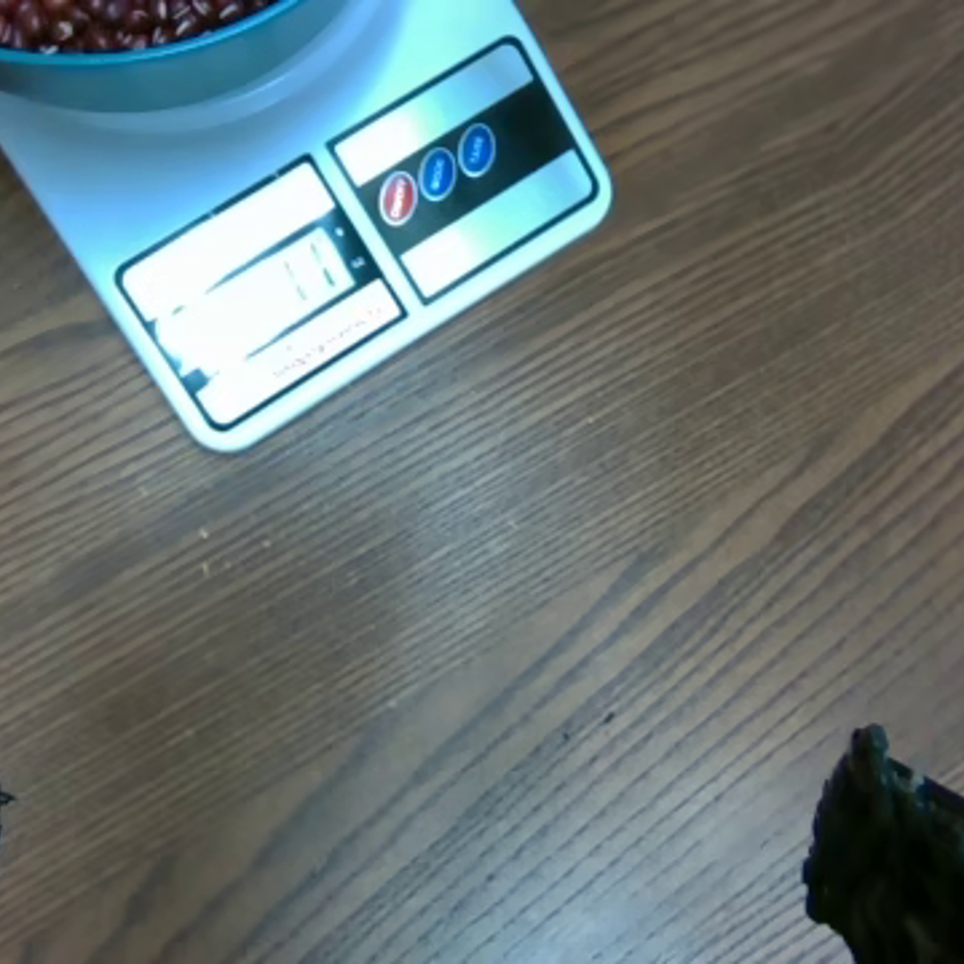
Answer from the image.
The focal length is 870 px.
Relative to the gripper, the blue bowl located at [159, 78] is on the left.
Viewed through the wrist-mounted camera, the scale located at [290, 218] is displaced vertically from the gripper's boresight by 0.030 m up.
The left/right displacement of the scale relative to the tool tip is 0.038 m left.
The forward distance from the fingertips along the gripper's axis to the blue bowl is 0.150 m.
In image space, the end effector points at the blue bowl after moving up.
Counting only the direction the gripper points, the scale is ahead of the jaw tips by 0.195 m.
